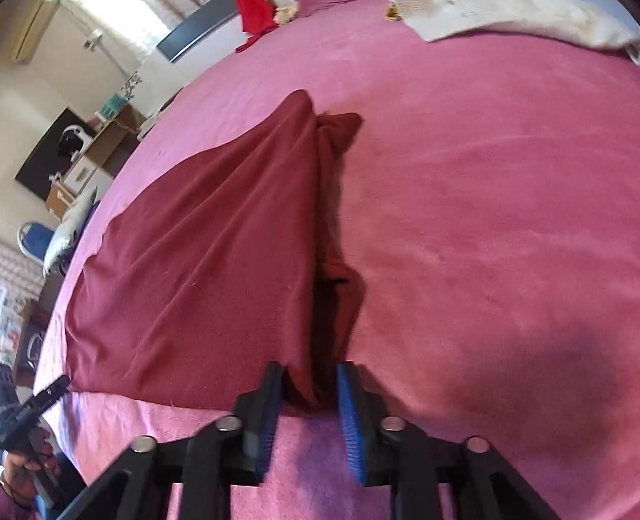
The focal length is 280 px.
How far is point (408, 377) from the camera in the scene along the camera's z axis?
0.333 ft

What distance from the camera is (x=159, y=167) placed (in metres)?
0.46

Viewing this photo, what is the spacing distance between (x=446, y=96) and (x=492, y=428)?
0.21 meters

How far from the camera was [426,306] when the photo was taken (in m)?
0.11

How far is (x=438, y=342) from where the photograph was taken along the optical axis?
0.10m

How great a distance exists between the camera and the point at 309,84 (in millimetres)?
296

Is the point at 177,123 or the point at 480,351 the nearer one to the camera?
the point at 480,351

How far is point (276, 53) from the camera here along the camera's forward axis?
1.804 ft

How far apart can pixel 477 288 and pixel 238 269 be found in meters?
0.13

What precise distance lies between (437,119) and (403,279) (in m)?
0.12

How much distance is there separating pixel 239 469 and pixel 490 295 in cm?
11.0

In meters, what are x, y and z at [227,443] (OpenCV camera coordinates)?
(-0.025, 0.049, 0.062)

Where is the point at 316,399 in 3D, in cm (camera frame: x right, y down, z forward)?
(-0.1, 5.5, 10.4)

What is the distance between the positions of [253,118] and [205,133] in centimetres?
12.9

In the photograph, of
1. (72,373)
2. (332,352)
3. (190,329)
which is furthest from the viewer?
(72,373)

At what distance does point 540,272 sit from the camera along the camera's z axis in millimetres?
92

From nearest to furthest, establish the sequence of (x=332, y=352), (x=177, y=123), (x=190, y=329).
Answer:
(x=332, y=352)
(x=190, y=329)
(x=177, y=123)

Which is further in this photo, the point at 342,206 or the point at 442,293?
the point at 342,206

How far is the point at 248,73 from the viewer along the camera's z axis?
1.742 ft

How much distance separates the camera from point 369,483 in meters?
0.06

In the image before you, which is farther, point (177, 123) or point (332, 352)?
point (177, 123)

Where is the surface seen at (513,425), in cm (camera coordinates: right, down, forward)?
(7.1, 5.7, 7.1)

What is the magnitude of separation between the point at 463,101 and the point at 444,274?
141mm
